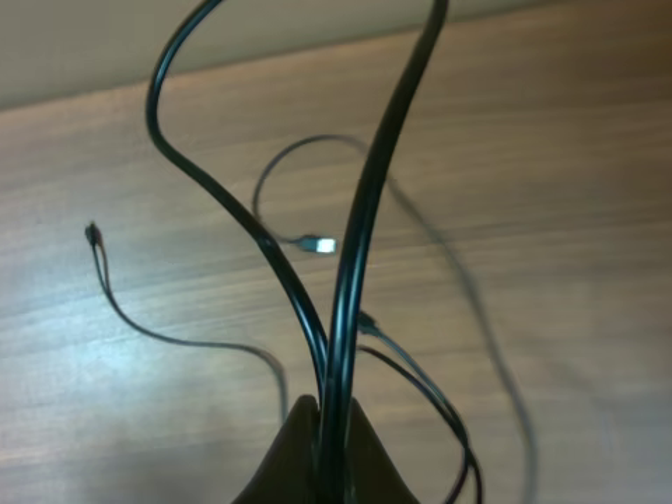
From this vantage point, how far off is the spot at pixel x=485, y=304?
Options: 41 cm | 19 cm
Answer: 41 cm
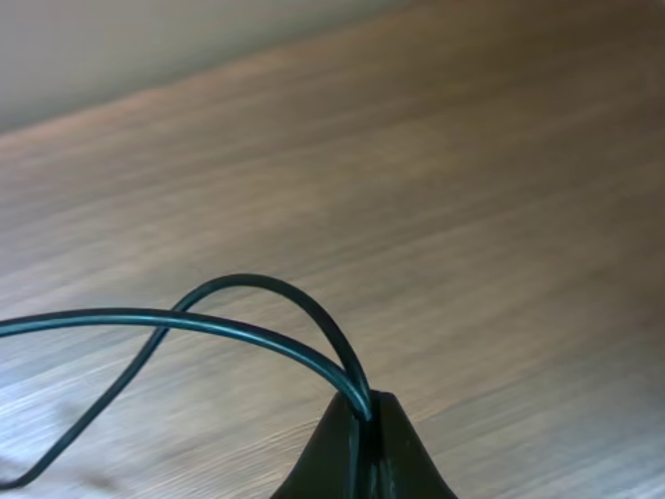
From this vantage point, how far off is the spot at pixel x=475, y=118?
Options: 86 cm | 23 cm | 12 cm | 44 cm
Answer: 44 cm
